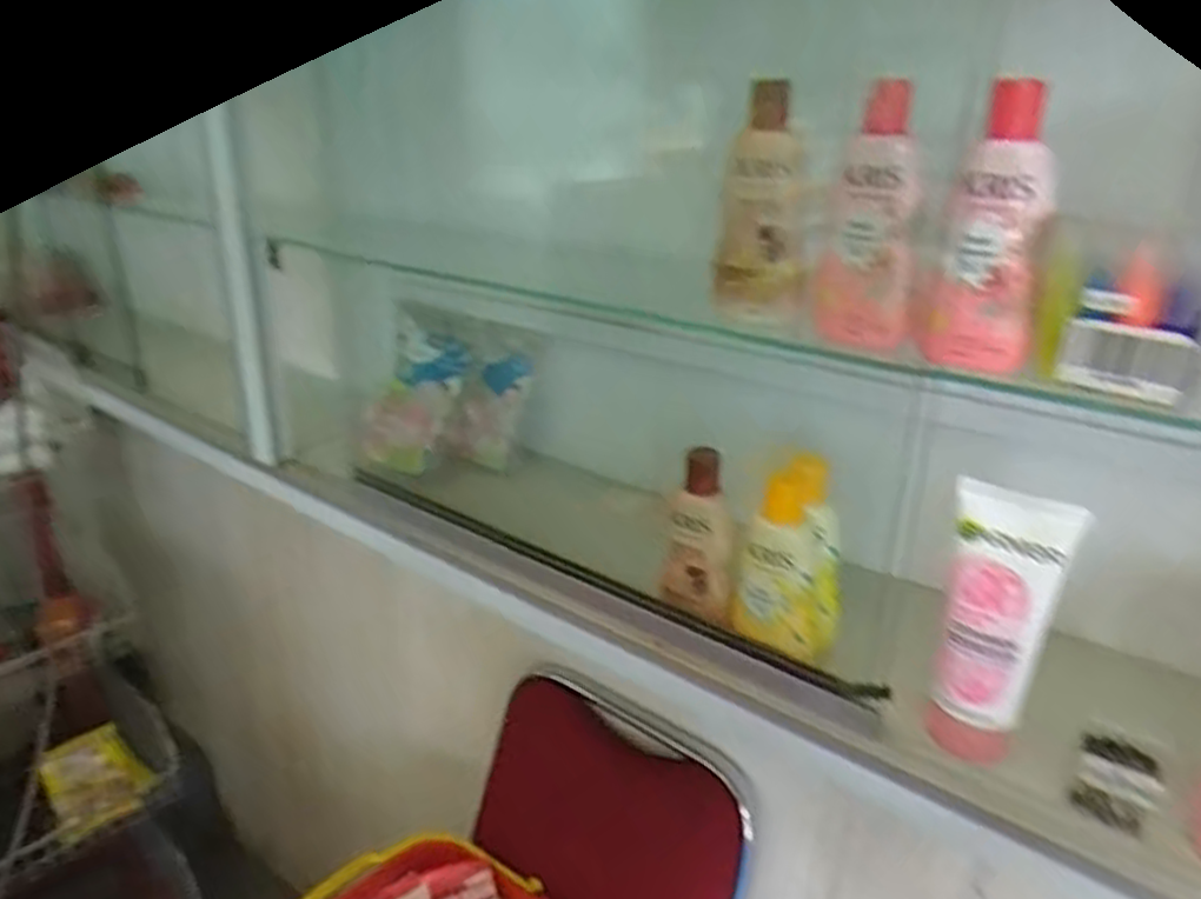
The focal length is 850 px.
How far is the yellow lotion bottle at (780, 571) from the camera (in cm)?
51.1
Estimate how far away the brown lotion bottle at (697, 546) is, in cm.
53.2
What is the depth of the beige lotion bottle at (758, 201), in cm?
47.4
